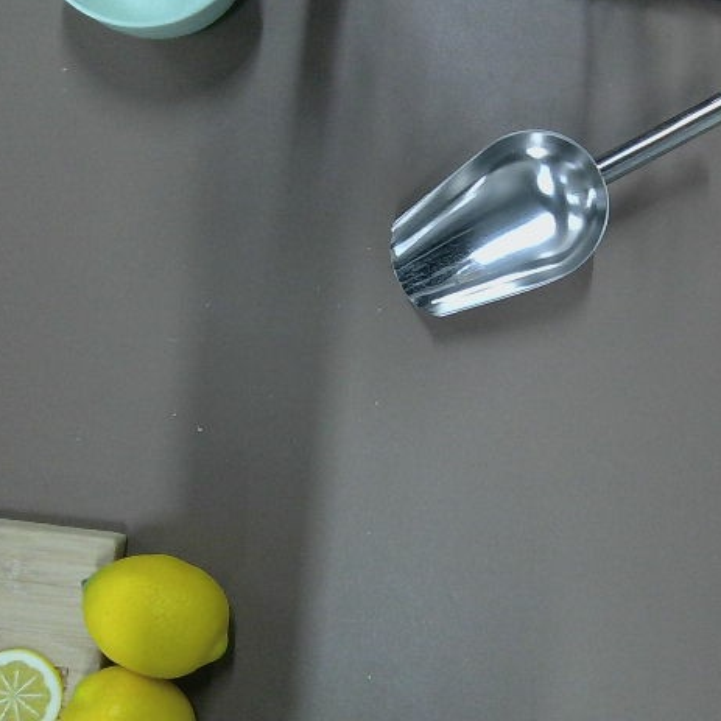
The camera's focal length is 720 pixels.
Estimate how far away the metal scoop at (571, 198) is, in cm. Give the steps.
Actual span ~ 8.5 cm
Endpoints: (523, 131), (601, 240)
Span in pixels = sqrt((601 - 523)**2 + (240 - 131)**2) = 134 px
Distance from the camera = focal length * actual span / span in pixels = 720 * 8.5 / 134 = 45.7 cm
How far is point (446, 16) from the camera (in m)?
0.503
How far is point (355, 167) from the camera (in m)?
0.495
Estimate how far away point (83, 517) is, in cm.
47.4
